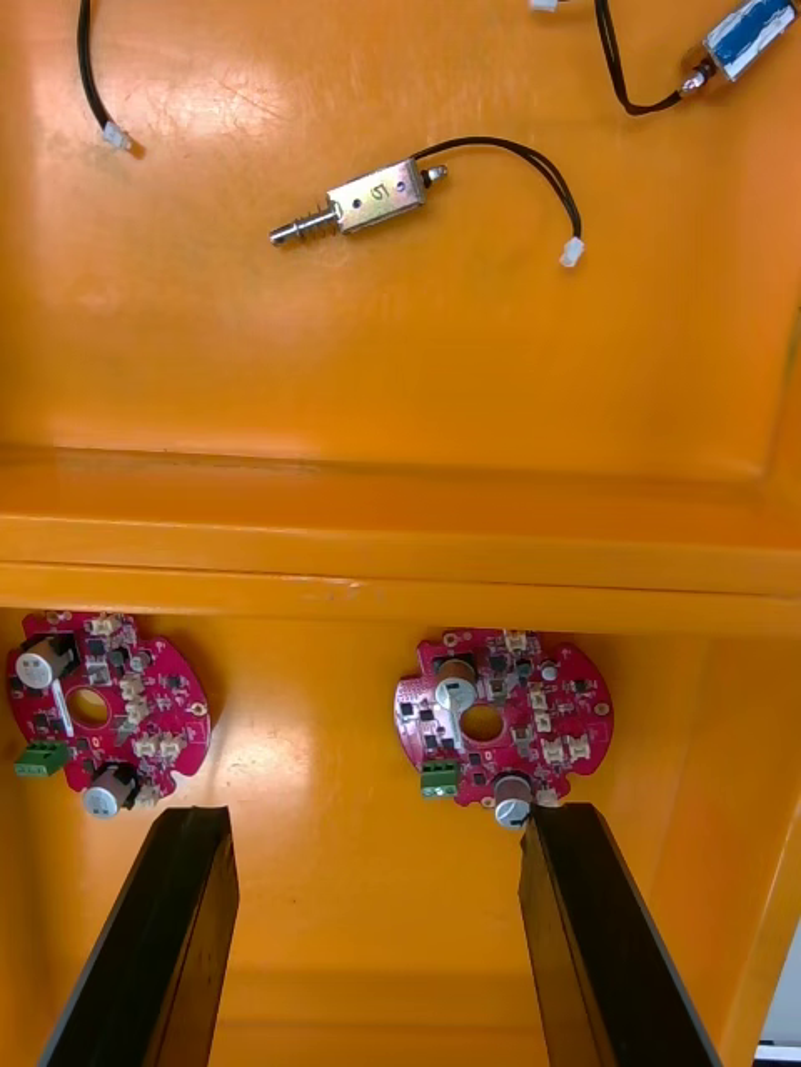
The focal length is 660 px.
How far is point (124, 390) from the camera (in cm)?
24.2
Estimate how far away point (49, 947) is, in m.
0.325
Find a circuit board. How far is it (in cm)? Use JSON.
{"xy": [474, 709], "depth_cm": 28.0}
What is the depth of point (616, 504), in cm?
22.9
